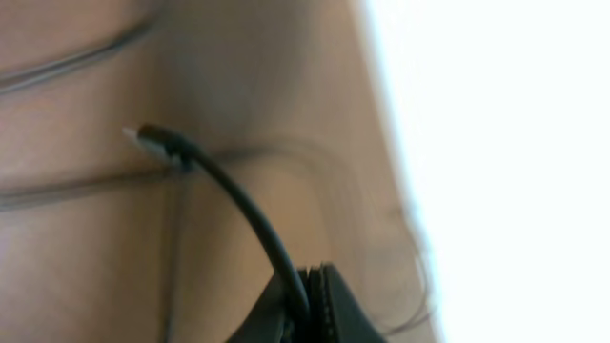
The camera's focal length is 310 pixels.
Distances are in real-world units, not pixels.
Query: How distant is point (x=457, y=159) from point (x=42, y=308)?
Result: 37.3 cm
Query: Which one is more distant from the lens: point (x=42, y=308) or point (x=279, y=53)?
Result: Point (x=279, y=53)
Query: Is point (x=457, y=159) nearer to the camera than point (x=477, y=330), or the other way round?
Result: Point (x=457, y=159)
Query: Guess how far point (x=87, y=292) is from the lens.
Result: 17.1 cm
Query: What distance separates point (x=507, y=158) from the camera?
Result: 30.9 cm
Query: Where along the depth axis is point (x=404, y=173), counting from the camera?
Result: 36.5 cm
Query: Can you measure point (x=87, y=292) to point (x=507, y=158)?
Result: 36.1 cm
